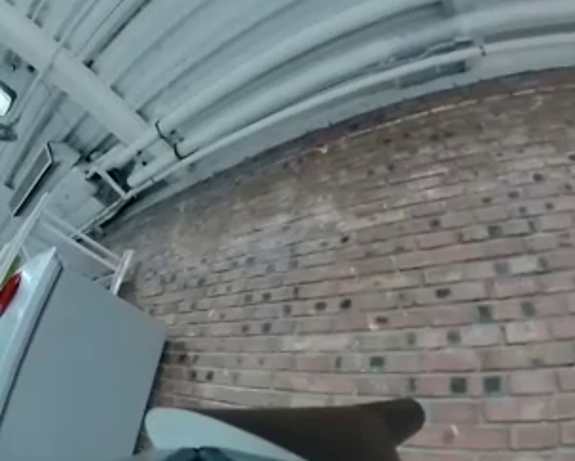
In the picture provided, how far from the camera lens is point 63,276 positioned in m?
0.68

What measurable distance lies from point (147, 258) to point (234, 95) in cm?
107.0

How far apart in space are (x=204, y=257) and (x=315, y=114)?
0.95 m

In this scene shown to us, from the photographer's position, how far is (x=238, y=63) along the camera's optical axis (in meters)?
1.69

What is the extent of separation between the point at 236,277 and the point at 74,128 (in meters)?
2.00

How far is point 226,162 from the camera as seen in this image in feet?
5.97

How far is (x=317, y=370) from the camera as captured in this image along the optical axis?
780mm

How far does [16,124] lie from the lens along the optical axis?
1.54 m

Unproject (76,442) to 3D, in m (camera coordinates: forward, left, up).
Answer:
(0.550, 0.605, -0.633)

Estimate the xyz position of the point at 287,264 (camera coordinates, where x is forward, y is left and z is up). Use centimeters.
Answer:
(108.8, -0.2, -12.5)

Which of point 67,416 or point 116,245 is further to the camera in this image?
point 116,245

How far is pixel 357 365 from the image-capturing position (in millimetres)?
750

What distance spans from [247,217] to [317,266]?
0.50 metres

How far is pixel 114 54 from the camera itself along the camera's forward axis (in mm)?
1557

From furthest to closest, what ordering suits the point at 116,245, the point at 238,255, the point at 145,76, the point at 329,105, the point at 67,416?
the point at 116,245, the point at 145,76, the point at 329,105, the point at 238,255, the point at 67,416

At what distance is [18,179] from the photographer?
2309 mm

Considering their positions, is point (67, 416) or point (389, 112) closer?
point (67, 416)

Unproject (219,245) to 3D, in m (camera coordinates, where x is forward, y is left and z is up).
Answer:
(1.351, 0.320, -0.067)

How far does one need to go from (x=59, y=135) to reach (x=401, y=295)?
106.25 inches

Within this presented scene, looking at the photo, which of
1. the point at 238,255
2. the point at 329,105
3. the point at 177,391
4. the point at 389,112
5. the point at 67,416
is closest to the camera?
the point at 67,416

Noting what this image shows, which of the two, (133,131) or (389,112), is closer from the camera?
(389,112)

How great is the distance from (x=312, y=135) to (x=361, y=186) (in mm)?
540

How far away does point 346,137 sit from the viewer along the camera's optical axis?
4.704 feet
